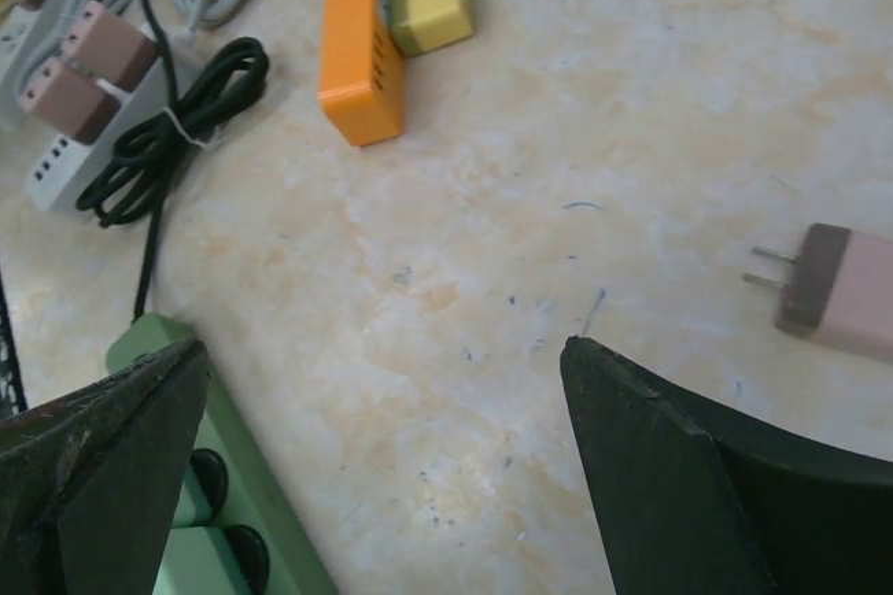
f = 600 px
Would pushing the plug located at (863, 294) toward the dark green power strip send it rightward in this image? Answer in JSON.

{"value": "no"}

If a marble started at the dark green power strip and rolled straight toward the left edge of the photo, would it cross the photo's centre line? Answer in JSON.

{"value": "no"}

